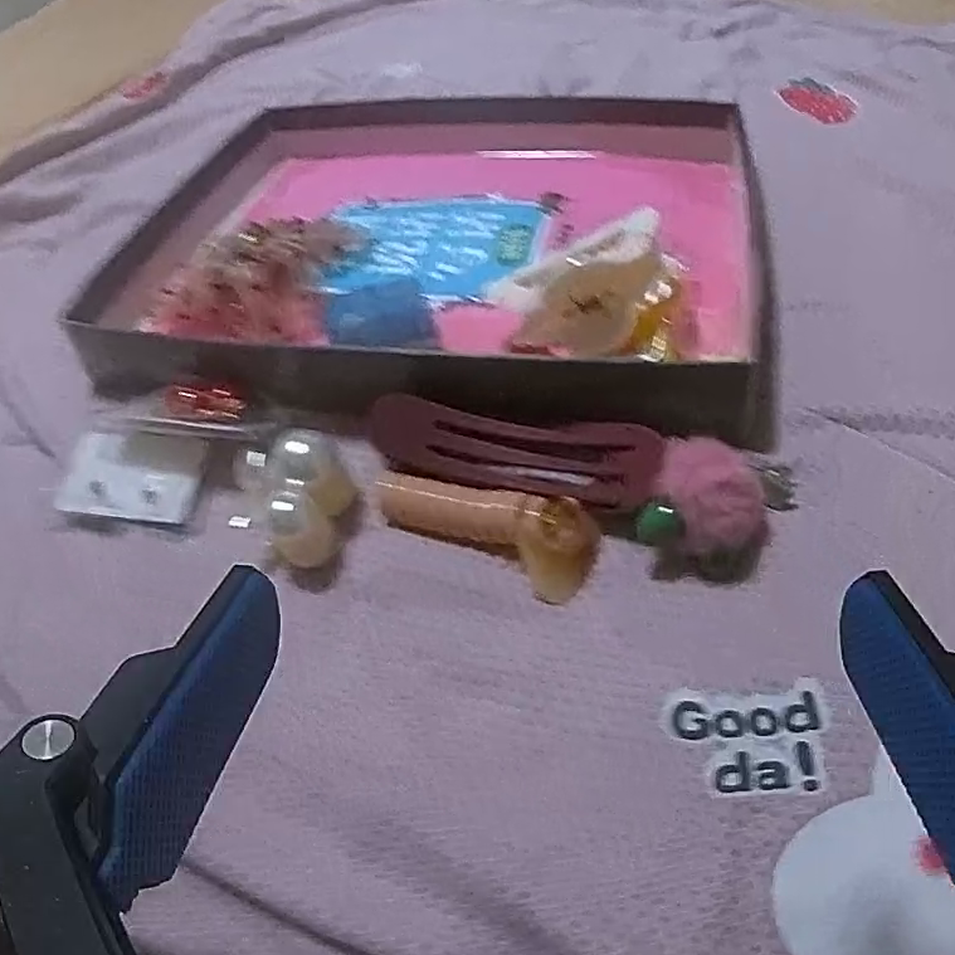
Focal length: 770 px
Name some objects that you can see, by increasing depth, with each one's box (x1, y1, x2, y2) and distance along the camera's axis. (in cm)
pink fluffy hair clip: [635, 438, 766, 580]; 23.1 cm
maroon hair clip: [370, 394, 666, 508]; 26.0 cm
small white card: [55, 430, 211, 526]; 27.7 cm
clear plastic packet: [96, 380, 283, 444]; 28.7 cm
blue card: [320, 195, 550, 303]; 37.8 cm
shallow pink box: [64, 98, 773, 444]; 44.2 cm

